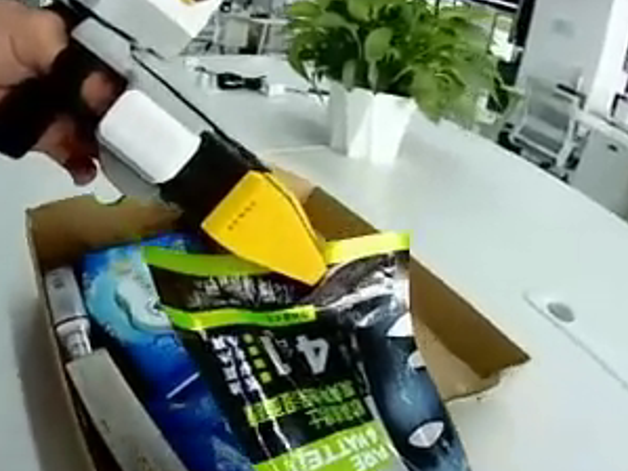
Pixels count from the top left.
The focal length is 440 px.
The surface at column 584, row 255 or the surface at column 229, row 326, farther from camera? Answer: surface at column 584, row 255
The surface at column 221, row 47 vs the surface at column 250, row 387: is the first one farther from the camera? Yes or no? Answer: Yes.
Estimate how far from the lens the surface at column 116, row 213 is. Use millimeters. Number only. Answer: 363
How far is the surface at column 187, row 331 from me, looking through this camera in millimeters? Number only. Answer: 148
How far into the scene is the surface at column 213, row 165, counting from the camera in millimeters? Number only. Answer: 150
How much is the distance from the surface at column 213, row 165 to the surface at column 116, row 213 in millimeters? Number only. Answer: 254
